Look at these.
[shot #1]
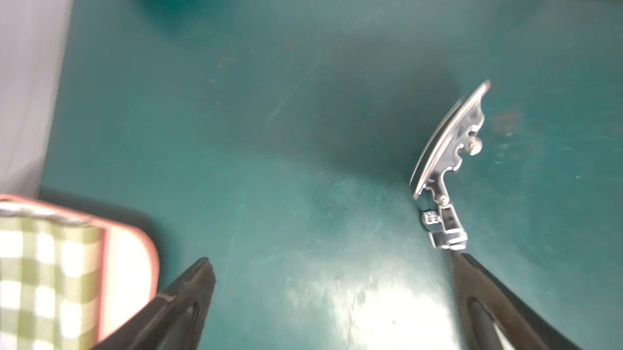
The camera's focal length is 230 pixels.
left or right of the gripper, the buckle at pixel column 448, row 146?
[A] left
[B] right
[B]
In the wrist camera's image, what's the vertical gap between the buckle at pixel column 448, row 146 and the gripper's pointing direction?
19 millimeters up
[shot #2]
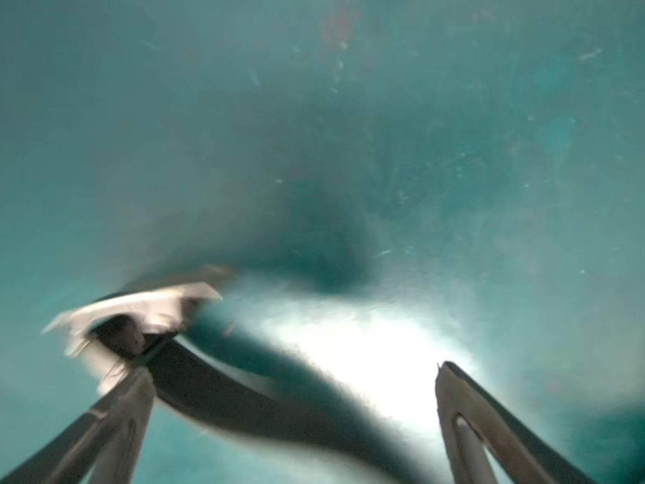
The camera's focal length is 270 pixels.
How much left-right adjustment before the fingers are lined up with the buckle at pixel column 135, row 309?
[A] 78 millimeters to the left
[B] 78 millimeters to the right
[A]
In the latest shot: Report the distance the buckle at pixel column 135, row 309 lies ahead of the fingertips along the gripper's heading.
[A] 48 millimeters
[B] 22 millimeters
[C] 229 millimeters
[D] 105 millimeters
[A]
